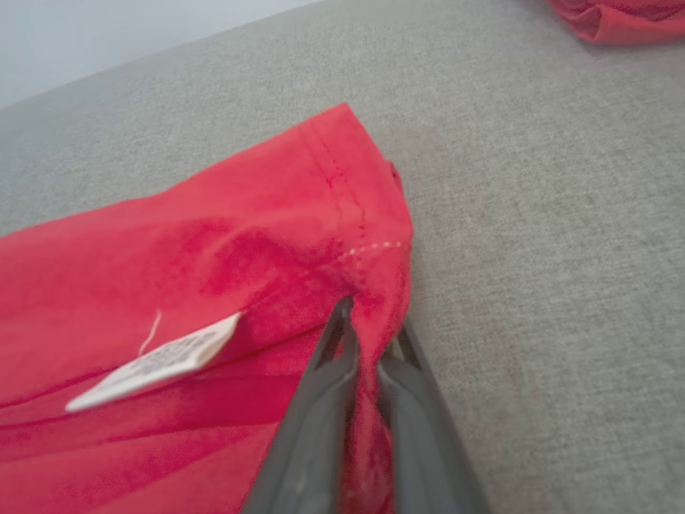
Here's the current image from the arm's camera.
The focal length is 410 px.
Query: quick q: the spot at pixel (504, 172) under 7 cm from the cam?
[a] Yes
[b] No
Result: b
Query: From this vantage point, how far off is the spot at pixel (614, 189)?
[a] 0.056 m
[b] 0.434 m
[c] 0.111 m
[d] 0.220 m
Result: c
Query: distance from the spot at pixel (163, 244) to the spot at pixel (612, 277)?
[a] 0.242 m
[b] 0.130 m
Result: b
